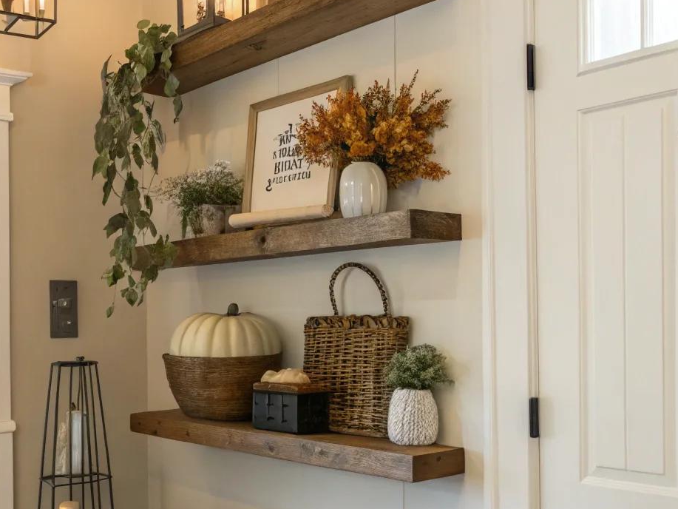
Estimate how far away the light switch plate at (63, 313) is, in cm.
334.0
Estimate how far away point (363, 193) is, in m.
2.285
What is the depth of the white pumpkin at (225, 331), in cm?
279.9
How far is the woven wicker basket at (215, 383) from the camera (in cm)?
279.3
